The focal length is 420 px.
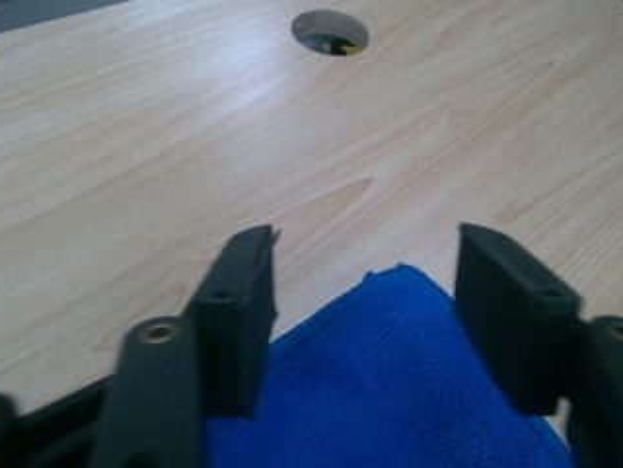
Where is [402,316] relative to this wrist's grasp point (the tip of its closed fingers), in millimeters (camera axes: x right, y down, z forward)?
(18, 20, 29)

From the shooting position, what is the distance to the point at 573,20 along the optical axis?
31.1 centimetres

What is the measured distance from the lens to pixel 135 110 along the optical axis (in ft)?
0.69

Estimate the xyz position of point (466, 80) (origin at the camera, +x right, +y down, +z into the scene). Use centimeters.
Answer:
(9.4, -9.3, 25.3)

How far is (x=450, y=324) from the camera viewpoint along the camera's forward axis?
140mm

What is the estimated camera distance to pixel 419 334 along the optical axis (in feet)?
0.46

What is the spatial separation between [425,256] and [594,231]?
0.299 feet

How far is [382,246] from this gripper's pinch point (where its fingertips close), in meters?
0.07

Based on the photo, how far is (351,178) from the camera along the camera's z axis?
201 millimetres

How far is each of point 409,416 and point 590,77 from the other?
26.3 cm

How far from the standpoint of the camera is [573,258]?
0.19 m

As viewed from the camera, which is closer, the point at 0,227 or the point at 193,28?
the point at 0,227

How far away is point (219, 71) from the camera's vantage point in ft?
0.76

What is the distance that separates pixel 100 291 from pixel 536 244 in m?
0.19

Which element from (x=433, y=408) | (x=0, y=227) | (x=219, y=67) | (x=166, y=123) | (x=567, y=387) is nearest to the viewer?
(x=567, y=387)

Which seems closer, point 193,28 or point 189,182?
point 189,182

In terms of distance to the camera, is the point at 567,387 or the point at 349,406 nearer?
the point at 567,387

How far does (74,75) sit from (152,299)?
0.14 metres

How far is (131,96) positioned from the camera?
0.21 meters

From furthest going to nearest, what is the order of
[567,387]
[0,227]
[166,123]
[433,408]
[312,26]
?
[312,26]
[166,123]
[0,227]
[433,408]
[567,387]

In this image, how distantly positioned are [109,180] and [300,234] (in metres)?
0.09

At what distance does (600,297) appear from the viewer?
0.591ft

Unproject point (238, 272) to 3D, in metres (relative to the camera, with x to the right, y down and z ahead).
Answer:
(-0.014, 0.007, 0.084)

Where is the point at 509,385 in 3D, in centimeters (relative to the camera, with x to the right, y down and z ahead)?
(3.7, 2.8, 7.7)

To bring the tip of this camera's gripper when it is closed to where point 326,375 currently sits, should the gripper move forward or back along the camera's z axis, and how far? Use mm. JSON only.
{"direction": "forward", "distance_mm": 26}

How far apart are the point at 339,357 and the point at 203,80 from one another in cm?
16.4

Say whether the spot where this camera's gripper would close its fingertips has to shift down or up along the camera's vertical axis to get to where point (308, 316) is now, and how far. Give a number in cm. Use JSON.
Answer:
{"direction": "down", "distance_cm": 2.4}
